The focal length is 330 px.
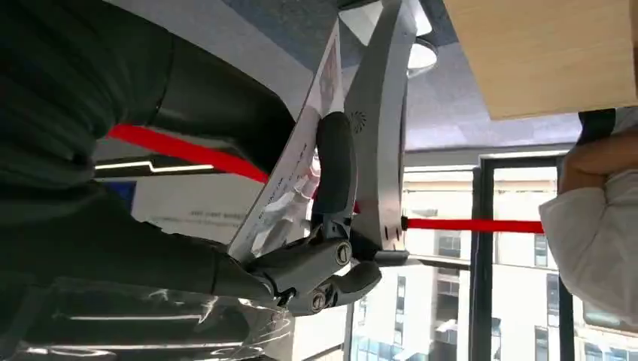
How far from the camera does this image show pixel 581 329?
8.119 ft

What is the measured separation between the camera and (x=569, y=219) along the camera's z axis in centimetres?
67.0

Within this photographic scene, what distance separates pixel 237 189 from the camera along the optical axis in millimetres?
3391

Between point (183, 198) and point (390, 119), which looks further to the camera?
point (183, 198)

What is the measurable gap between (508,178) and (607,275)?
2773mm

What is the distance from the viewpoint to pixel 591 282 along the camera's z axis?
612 mm

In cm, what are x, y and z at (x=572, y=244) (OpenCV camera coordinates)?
(51.7, 12.5, 65.7)

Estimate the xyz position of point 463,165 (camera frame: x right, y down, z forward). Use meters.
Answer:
(1.347, -0.160, 3.049)

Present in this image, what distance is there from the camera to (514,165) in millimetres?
2906

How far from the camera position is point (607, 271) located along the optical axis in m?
0.598

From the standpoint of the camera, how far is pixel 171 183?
3.958 meters

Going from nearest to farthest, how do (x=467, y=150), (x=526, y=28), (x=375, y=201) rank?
(x=526, y=28)
(x=375, y=201)
(x=467, y=150)

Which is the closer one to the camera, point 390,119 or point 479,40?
point 479,40

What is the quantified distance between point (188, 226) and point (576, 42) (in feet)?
12.286

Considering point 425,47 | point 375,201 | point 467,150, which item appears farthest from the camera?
point 467,150

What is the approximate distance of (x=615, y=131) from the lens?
0.695 m

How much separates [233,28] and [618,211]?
161.1 centimetres

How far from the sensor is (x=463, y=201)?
10.590 feet

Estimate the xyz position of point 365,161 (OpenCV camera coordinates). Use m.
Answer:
(0.165, -0.078, 1.180)

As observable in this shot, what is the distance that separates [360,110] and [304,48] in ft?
2.173

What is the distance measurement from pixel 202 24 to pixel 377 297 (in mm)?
2987

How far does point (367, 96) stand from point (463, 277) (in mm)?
2518

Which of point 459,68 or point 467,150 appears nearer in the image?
point 459,68
